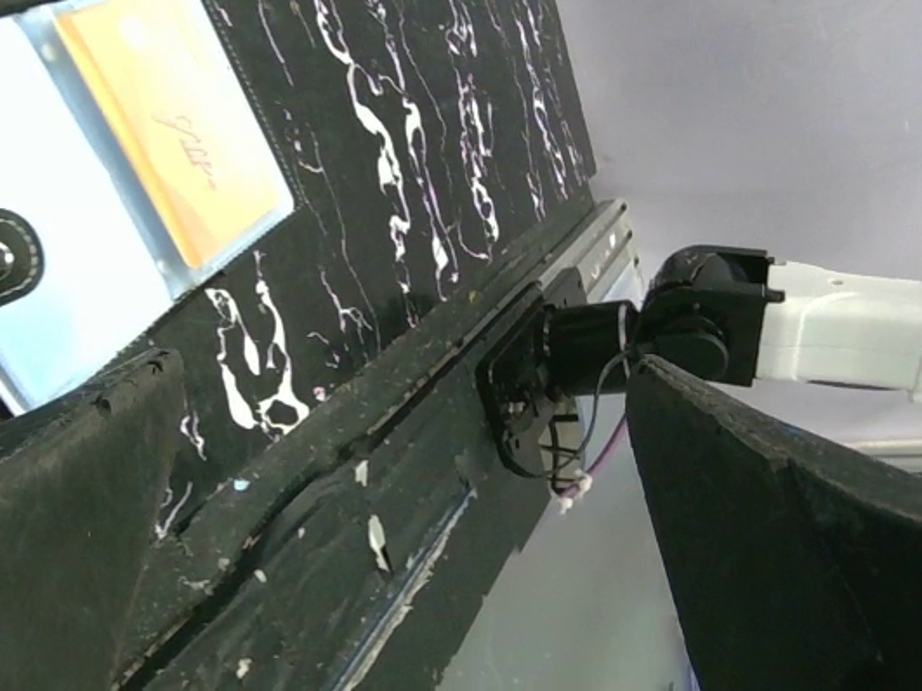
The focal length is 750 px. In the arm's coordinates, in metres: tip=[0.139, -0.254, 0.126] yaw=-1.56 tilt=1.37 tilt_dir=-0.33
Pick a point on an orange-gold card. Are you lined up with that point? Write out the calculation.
Orange-gold card: pixel (158, 75)
Going straight down, the gripper lands at: (40, 411)
Gap right in the picture ≈ 0.016 m
Gap up in the picture ≈ 0.111 m
Picture right, in the arm's axes = (cos(yaw), sin(yaw)) = (cos(-1.56), sin(-1.56)) = (0.011, -1.000)
Picture up, in the arm's axes = (-sin(yaw), cos(yaw)) = (1.000, 0.011)
Move = gap right × picture right + gap up × picture up = 0.016 × (0.011, -1.000) + 0.111 × (1.000, 0.011) = (0.111, -0.015) m
Goal = tip + move = (0.139, -0.254) + (0.111, -0.015) = (0.250, -0.269) m
Distance to move = √(0.111² + (-0.015)²) = 0.112 m
Lined up (within 0.02 m)? 0.112 ≥ 0.02, so no
